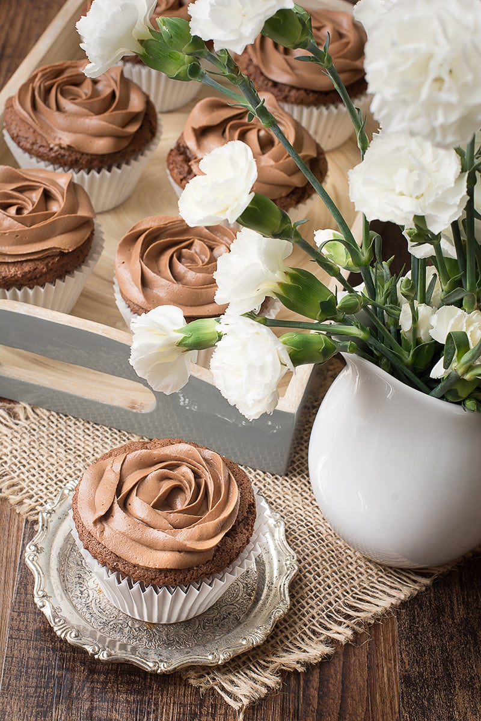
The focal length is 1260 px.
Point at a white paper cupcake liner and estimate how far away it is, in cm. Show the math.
Pixel: (179, 595)
Edges: (109, 601), (254, 562)
Span in pixels = sqrt((254 - 109)^2 + (601 - 562)^2) = 150 px
True span ≈ 6.5 cm
Distance from the camera = focal length * true span / span in pixels = 1260 * 6.5 / 150 = 54.6 cm
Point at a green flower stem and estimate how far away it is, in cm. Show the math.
Pixel: (290, 151)
Edges: (233, 62), (357, 246)
Span in pixels = sqrt((357 - 233)^2 + (246 - 62)^2) = 222 px
True span ≈ 7.7 cm
Distance from the camera = focal length * true span / span in pixels = 1260 * 7.7 / 222 = 43.7 cm
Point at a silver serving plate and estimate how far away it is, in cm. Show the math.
Pixel: (157, 639)
Edges: (33, 590), (281, 616)
Span in pixels = sqrt((281 - 33)^2 + (616 - 590)^2) = 249 px
True span ≈ 11.1 cm
Distance from the camera = focal length * true span / span in pixels = 1260 * 11.1 / 249 = 56.2 cm
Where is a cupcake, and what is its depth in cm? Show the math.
Pixel: (166, 526)
Edges: (73, 494), (254, 559)
Span in pixels = sqrt((254 - 73)^2 + (559 - 494)^2) = 192 px
True span ≈ 8.3 cm
Distance from the camera = focal length * true span / span in pixels = 1260 * 8.3 / 192 = 54.5 cm
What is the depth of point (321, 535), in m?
0.612
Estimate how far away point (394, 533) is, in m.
0.550
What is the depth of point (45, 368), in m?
0.681
